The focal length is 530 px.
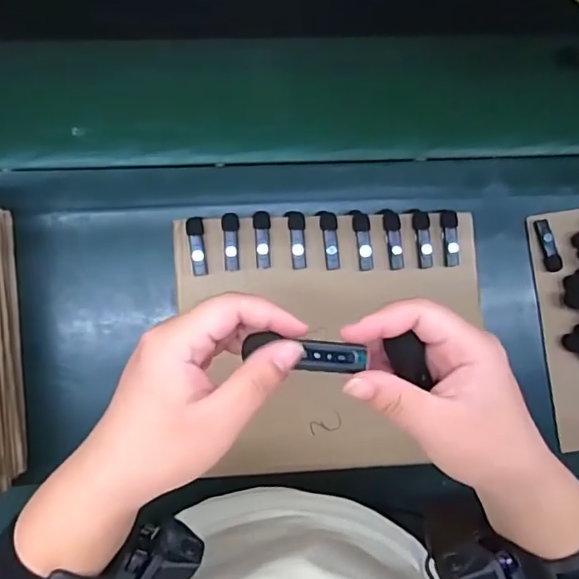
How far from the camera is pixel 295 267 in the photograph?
0.604m

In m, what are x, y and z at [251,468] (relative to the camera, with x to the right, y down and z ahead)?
(-0.041, 0.196, 0.585)

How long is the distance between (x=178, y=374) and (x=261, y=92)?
628 millimetres

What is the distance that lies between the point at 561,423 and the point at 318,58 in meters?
0.582

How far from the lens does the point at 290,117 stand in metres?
0.789

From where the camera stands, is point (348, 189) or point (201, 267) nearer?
point (201, 267)

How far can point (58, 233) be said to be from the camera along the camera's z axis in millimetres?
622

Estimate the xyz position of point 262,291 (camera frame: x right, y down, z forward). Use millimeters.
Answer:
(-31, 3, 603)

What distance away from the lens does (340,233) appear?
0.606 meters

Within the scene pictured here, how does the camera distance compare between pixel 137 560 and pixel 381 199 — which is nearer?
pixel 137 560

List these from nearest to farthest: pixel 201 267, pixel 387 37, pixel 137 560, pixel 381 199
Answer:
pixel 137 560 < pixel 201 267 < pixel 381 199 < pixel 387 37

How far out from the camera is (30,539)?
266 millimetres

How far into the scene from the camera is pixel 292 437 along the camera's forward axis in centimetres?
60.6

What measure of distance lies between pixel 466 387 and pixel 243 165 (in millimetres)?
458

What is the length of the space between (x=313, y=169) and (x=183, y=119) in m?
0.243

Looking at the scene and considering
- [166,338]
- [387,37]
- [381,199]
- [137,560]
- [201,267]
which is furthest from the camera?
[387,37]

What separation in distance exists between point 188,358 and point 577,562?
233 millimetres

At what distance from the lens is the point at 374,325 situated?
27.6cm

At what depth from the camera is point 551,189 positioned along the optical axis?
0.699m

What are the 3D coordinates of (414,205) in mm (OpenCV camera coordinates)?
(151, -102, 648)

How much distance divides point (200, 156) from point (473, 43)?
1.318 feet

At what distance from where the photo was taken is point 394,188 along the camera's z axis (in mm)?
673
